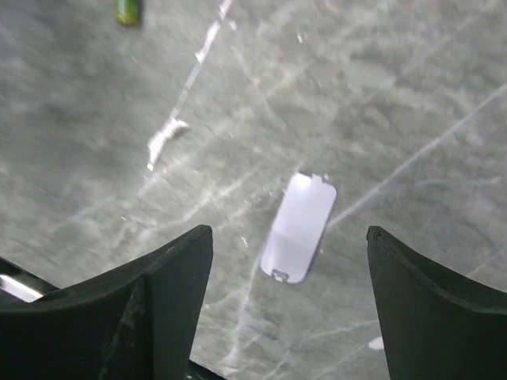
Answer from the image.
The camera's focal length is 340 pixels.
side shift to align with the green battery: Left by 9 cm
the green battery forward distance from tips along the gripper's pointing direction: 10 cm
